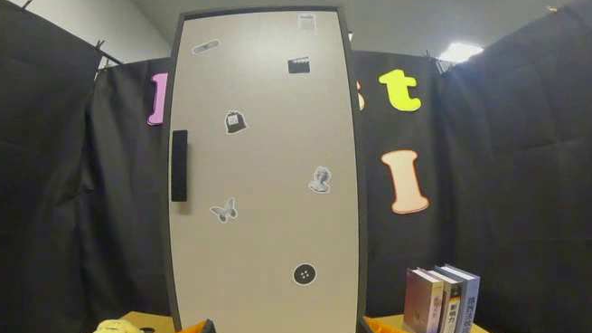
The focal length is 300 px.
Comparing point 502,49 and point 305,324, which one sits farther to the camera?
point 502,49

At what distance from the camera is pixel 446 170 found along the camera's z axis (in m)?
1.197

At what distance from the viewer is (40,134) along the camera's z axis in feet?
2.909

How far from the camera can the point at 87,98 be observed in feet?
4.000

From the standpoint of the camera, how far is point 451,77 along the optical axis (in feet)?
4.081

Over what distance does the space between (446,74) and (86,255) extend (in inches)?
76.99

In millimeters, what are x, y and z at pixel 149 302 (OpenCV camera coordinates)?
(-635, 654, 1035)

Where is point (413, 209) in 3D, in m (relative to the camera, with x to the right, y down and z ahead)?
(0.507, 0.201, 1.195)

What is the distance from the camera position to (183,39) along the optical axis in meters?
0.555

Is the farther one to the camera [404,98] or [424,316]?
[404,98]

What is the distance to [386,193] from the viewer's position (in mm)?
1213

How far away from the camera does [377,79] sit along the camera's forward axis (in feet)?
4.295

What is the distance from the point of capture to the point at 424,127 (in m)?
1.274

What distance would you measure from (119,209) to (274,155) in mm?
959

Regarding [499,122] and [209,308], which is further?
[499,122]

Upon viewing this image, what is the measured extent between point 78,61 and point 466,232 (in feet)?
6.534

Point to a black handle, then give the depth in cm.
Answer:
[179, 166], 49.5 cm

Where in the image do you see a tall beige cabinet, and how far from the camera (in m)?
(264,178), 0.509 m

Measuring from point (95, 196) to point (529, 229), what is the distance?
1.762 metres
